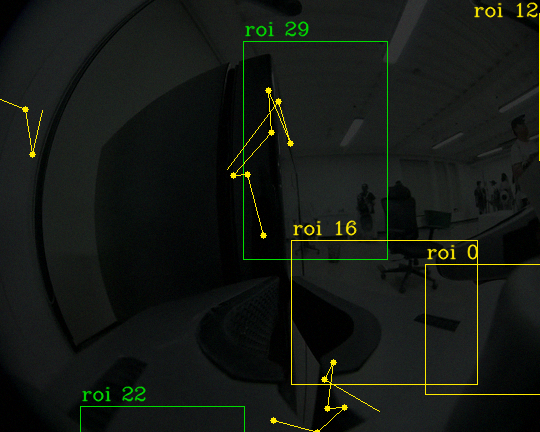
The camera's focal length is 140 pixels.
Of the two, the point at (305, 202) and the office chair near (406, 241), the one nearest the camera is the office chair near (406, 241).
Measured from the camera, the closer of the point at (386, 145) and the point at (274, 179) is the point at (274, 179).
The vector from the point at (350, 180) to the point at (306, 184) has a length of 1.44 meters.
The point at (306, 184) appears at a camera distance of 4.35 meters.
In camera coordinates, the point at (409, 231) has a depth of 1.37 meters.
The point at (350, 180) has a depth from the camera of 4.01 meters.
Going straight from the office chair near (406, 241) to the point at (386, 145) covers 4.16 meters.
